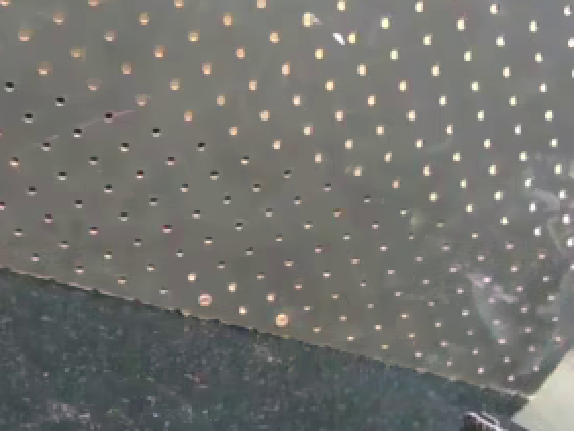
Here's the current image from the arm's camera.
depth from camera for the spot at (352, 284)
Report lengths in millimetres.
approximately 417 mm
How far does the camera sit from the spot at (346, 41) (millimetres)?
approximately 344 mm
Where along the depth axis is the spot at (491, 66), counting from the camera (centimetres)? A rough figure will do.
approximately 37 cm
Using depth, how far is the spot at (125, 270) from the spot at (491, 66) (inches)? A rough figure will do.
approximately 9 in
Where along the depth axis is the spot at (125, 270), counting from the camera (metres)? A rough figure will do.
approximately 0.37 m
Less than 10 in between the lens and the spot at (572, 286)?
nope
